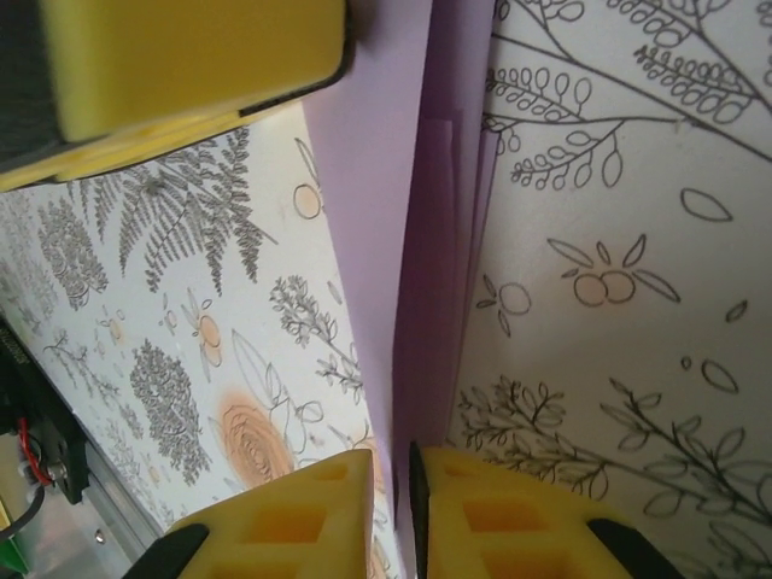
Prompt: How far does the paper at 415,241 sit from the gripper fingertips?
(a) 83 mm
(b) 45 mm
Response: (b)

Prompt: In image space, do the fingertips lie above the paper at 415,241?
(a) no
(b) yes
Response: (a)

